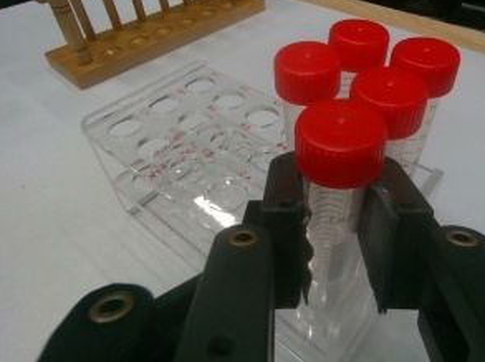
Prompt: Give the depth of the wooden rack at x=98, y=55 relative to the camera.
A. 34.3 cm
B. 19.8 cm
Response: A

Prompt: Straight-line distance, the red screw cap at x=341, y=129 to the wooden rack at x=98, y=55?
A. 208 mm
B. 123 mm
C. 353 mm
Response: C

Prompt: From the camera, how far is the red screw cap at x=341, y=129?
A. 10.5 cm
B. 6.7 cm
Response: B

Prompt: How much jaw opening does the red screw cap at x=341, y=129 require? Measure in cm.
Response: 1.7 cm

